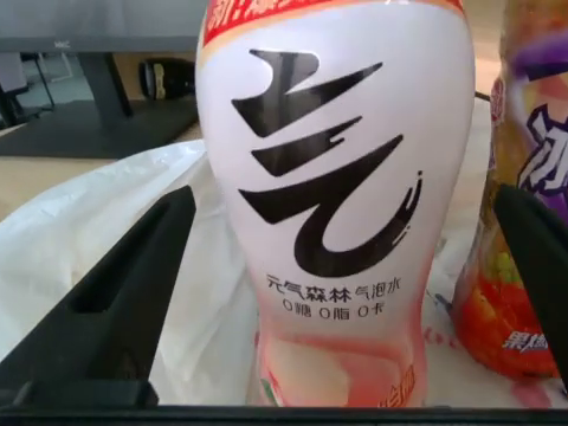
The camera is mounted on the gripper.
**Question:** Find the distance between the spot at pixel column 488, row 230 and the spot at pixel column 4, row 166. (in cm)
**Answer:** Around 53.0 centimeters, point to point.

**Question:** Which of the spot at pixel column 176, row 40 and the spot at pixel column 488, row 230 is the camera farther from?
**Answer:** The spot at pixel column 176, row 40 is further away.

**Question:** Could you check which is nearer to the camera, the spot at pixel column 560, row 256 or the spot at pixel column 4, row 166?
**Answer:** That would be the spot at pixel column 560, row 256.

**Question:** whats closer to the camera the spot at pixel column 230, row 343 or the spot at pixel column 556, row 337
**Answer:** That would be the spot at pixel column 556, row 337.

**Question:** Camera-to-spot at pixel column 304, row 75 range, in cm?
**Answer:** About 6.9 centimeters from the camera.

